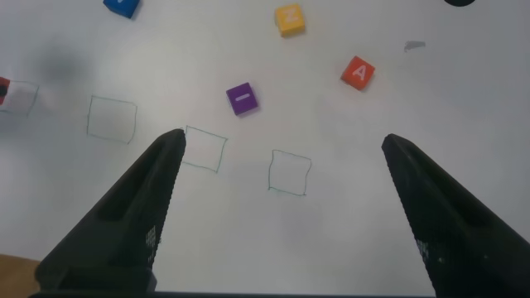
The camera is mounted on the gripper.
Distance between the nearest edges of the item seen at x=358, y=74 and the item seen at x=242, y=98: 0.109 m
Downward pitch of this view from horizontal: 86°
